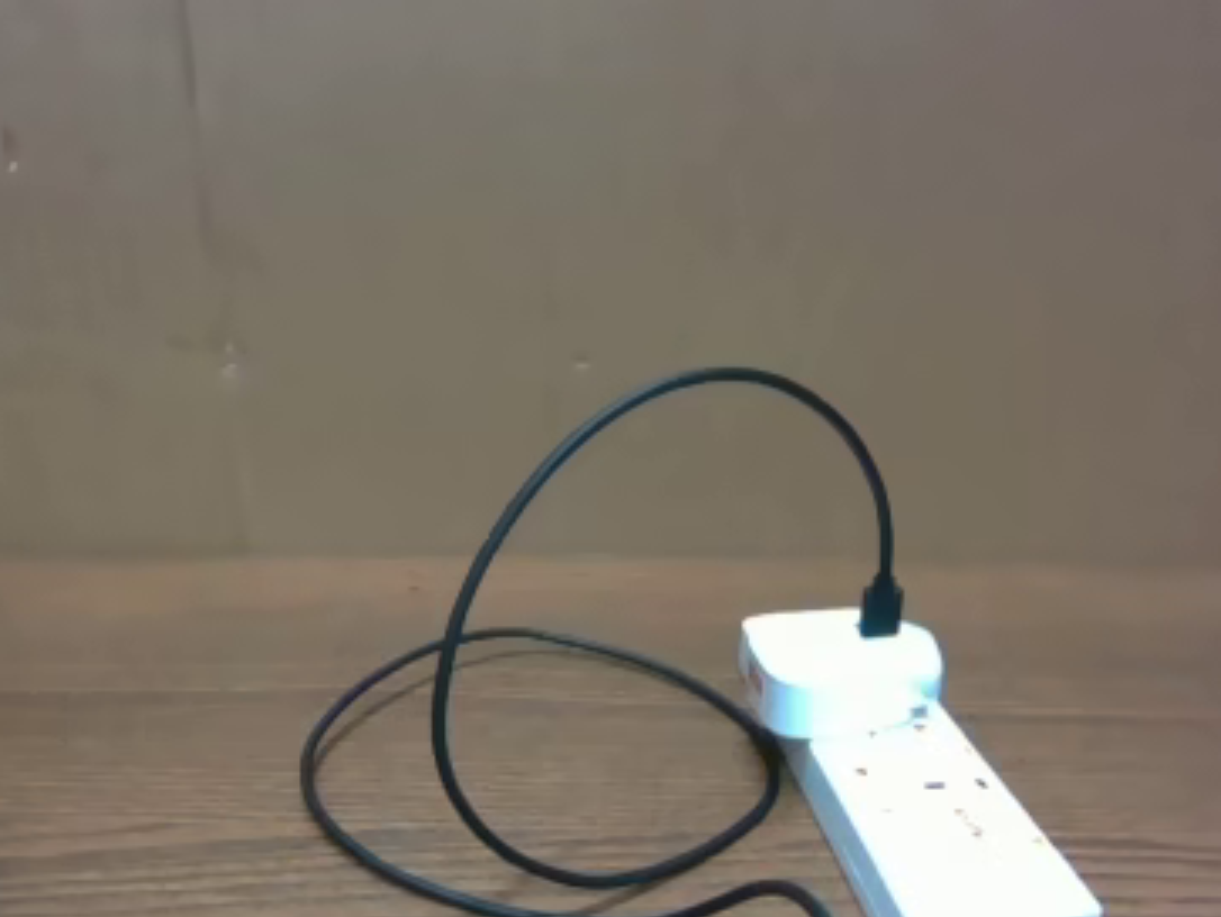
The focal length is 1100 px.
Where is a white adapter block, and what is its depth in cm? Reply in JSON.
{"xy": [973, 895], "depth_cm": 33.0}
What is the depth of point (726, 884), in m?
0.374
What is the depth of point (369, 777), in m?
0.438
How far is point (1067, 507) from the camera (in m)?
0.593
